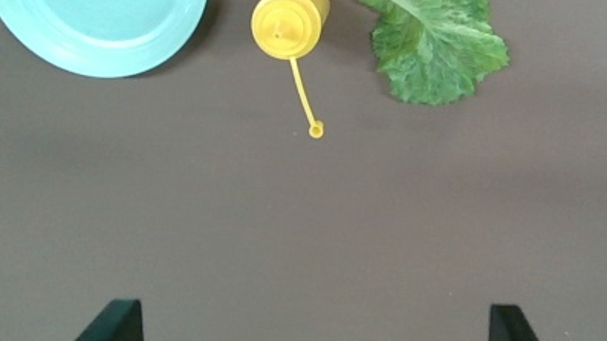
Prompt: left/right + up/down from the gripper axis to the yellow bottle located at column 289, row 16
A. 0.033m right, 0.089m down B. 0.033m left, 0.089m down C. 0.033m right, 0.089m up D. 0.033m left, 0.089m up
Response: D

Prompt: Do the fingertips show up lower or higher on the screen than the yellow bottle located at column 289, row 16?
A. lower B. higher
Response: A

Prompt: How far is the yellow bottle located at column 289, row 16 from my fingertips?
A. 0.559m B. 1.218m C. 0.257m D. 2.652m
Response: C

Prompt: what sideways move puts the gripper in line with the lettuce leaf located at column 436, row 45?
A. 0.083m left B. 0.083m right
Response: B

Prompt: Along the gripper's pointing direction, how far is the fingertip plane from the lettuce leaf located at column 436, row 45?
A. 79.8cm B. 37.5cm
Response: B

